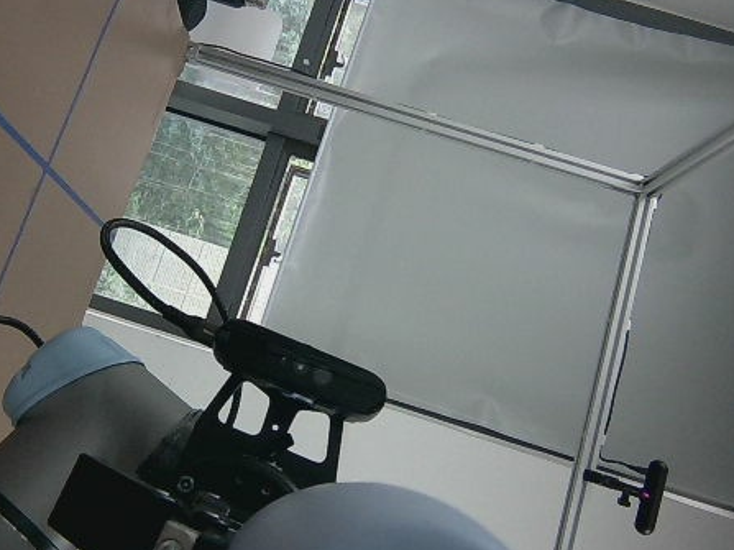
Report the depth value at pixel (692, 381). approx. 277.2 centimeters
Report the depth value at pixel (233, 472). approx. 35.4 centimeters
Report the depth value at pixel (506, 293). approx. 268.8 centimeters
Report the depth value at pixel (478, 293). approx. 267.6 centimeters
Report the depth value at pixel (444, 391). approx. 262.5 centimeters
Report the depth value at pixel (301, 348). approx. 36.4 centimeters
